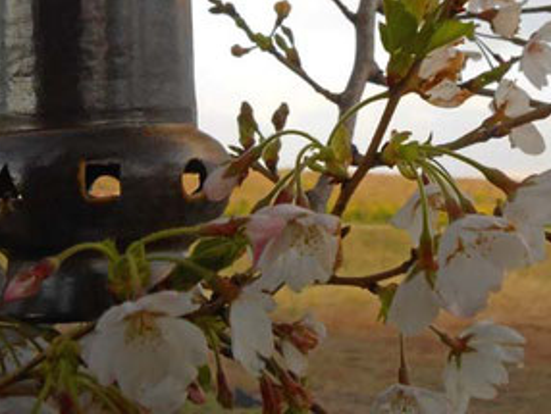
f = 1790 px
I'm trying to figure out if the cherry blossom at pixel <476, 260> or the hanging vessel is closer to the camera. Which?
Weighing the cherry blossom at pixel <476, 260> against the hanging vessel for camera distance, the nearer is the cherry blossom.
How much distance separates the camera from the white petal at pixel <413, 305> in cm? Roughly is fine.
In this image, the depth of the white petal at pixel <413, 305> is roughly 44 centimeters.
Give me the depth of pixel <56, 72>. (Unit: cm) Roughly is fine.
Pixel <56, 72> has a depth from the camera of 54 centimeters.
